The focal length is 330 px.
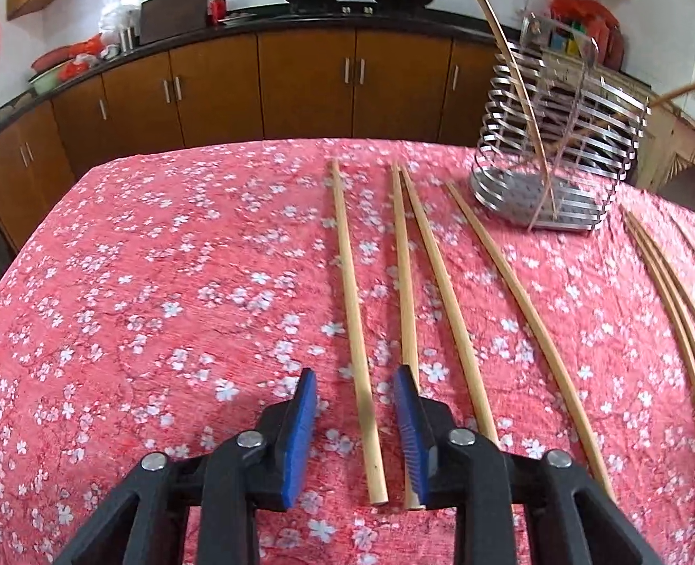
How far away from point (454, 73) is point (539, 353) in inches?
50.62

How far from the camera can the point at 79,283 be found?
17.0cm

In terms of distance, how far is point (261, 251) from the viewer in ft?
0.632

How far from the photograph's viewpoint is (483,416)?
0.391 ft

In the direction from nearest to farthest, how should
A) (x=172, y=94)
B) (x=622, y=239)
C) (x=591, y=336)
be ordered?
(x=591, y=336) < (x=622, y=239) < (x=172, y=94)

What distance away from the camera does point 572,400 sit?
0.399ft

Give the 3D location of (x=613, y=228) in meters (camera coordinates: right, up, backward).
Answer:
(0.259, 0.056, -0.237)

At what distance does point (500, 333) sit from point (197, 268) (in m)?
0.175

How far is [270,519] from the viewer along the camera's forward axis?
94 millimetres

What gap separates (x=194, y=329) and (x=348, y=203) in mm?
137

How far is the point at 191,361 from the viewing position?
138 millimetres

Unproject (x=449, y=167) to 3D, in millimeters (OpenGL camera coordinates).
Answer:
(93, 107, -279)

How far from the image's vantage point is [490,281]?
18.2 centimetres

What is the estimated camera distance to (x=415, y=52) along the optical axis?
3.242ft

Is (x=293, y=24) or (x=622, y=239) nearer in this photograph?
(x=622, y=239)

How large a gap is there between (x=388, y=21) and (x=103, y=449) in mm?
1323

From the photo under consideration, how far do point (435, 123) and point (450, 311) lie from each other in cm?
129.3

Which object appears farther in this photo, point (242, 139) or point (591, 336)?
point (242, 139)

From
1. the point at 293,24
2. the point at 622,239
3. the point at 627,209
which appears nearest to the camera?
the point at 622,239

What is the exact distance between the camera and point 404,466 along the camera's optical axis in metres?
0.110

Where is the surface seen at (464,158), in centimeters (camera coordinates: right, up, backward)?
(11.8, 12.7, -30.0)

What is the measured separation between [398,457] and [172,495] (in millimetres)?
85

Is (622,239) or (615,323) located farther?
(622,239)
